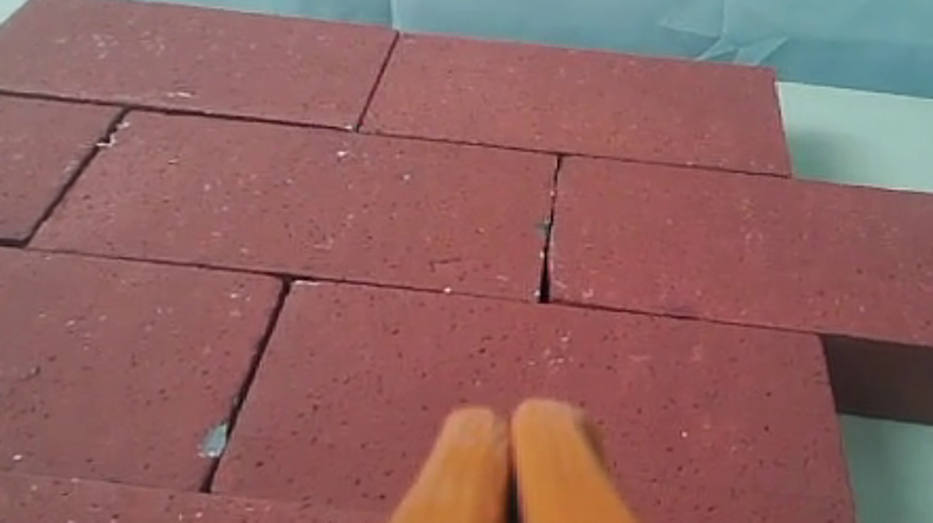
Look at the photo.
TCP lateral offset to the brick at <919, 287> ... Right: 19 centimeters
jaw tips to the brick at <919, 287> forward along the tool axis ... 34 centimeters
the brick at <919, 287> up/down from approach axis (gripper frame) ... Down: 14 centimeters
